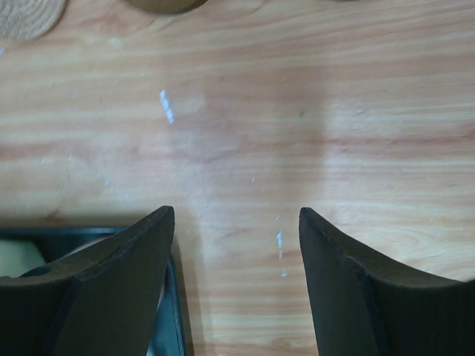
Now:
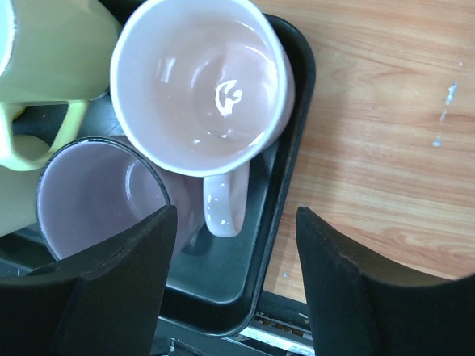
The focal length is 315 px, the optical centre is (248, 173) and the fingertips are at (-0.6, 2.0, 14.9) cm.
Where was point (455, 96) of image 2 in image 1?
[283, 240]
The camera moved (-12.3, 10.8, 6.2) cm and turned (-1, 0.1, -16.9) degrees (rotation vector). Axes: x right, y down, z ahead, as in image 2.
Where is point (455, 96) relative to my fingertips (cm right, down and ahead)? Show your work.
In image 1: (283, 240)
Lens distortion: small
Corrected for the turn = (283, 240) rotated by (1, -0.1, 16.9) degrees = (262, 242)
Parallax in x = 262 − 455 = -193 px
Pixels from centre = 262 − 248 = 14 px
Depth = (focal length × move right − pixels from centre × move ahead) ÷ parallax = (315 × (-12.3) − 14 × 6.2) ÷ (-193) = (-3874.5 − 86.8) ÷ (-193) = -3961.3 ÷ (-193) = 20.5 cm
Right of the camera ≈ 13.6 cm
Down from the camera ≈ -5.1 cm
Offset = (right, down, depth) − fingertips = (13.6, -5.1, 20.5) − (-0.6, 2.0, 14.9) = (14.2, -7.1, 5.6) cm
Between the fingers? no
